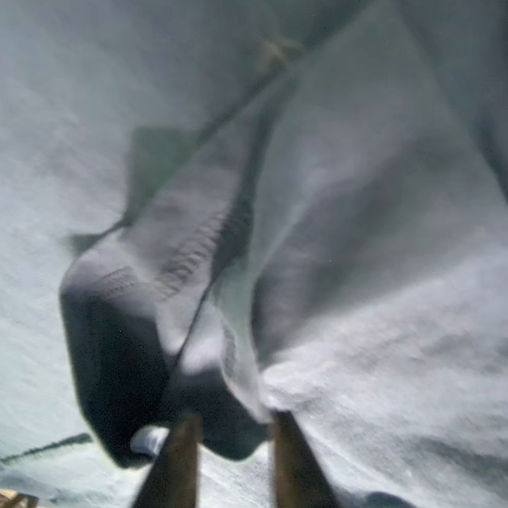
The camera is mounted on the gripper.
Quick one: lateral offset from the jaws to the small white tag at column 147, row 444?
Left by 0.03m

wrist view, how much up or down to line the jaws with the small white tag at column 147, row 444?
Down by 0.05m

